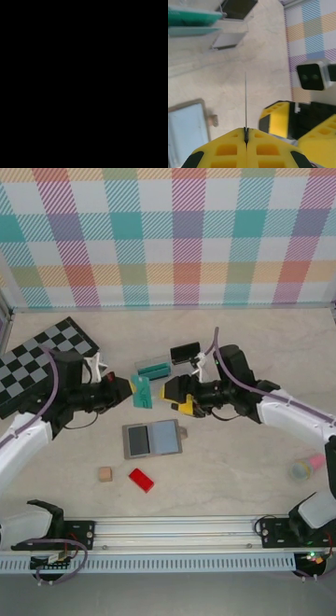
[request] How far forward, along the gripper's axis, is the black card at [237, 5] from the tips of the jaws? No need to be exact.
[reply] roughly 21 centimeters
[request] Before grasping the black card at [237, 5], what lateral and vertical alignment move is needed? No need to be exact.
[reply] 1 centimeter to the left / 9 centimeters up
